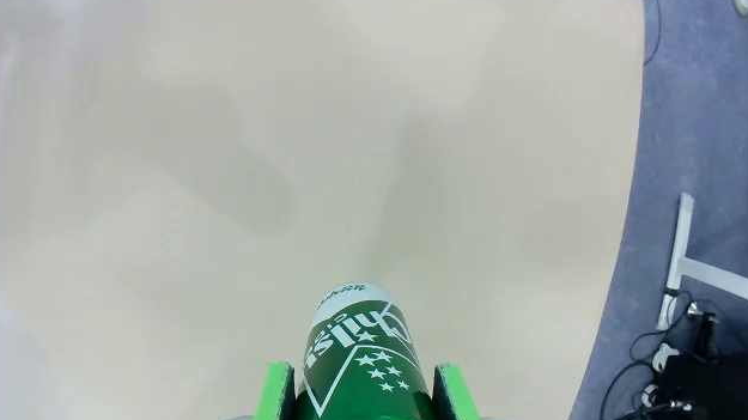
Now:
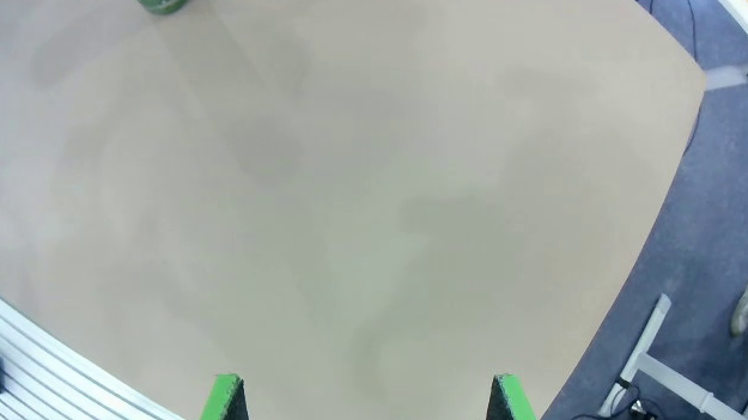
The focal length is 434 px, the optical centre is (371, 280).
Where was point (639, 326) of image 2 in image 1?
[669, 232]
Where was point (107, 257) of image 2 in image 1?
[135, 396]
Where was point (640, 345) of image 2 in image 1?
[677, 250]
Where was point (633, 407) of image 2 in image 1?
[689, 311]
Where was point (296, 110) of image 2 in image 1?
[238, 217]
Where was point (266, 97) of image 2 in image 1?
[207, 215]
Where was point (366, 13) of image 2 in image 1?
[265, 93]
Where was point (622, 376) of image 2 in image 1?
[669, 285]
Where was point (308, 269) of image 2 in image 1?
[306, 354]
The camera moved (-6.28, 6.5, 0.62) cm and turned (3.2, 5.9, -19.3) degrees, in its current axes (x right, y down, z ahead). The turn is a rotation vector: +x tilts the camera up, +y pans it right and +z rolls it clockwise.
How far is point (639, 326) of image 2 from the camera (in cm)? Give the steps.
Same point in image 1: (669, 232)
Lens distortion: too large to triangulate
Depth ≈ 122.0 cm
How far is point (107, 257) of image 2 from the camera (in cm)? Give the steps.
Same point in image 1: (135, 396)
Lens distortion: too large to triangulate
Depth ≈ 33.8 cm
